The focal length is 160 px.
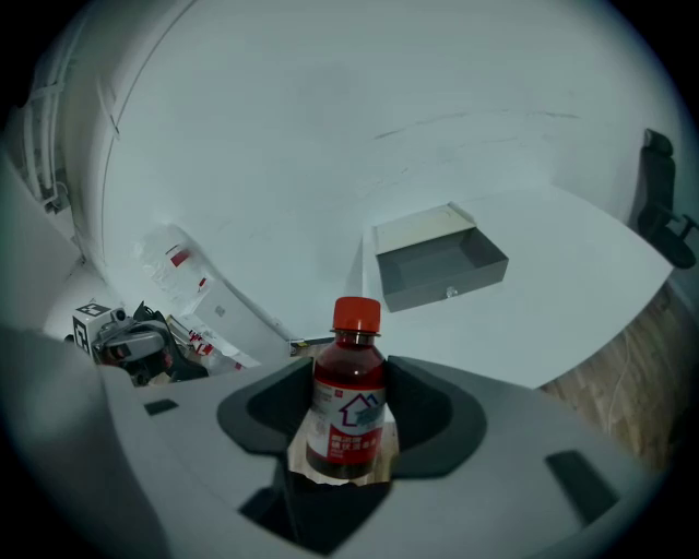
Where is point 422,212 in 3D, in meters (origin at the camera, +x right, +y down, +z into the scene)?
(0.191, -0.175, 0.404)

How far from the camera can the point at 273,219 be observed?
602 mm

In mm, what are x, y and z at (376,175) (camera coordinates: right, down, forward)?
(83, -337, 487)

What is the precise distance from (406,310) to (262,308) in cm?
93.7

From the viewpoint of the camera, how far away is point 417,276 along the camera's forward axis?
0.340 m

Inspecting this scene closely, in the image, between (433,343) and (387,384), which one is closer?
(387,384)

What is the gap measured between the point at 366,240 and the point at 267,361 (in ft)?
3.234

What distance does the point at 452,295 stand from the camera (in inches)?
10.34

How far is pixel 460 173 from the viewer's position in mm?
443

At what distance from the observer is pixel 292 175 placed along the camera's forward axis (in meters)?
0.497

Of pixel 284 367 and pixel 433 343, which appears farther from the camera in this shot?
pixel 433 343

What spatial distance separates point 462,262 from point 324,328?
894 millimetres

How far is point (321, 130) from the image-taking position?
1.338 ft

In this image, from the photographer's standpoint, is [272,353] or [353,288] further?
[272,353]

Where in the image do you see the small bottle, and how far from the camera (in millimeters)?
[350,396], 73 millimeters

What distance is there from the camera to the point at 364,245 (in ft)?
1.785

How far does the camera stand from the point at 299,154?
0.455 meters

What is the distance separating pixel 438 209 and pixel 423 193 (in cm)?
16.4
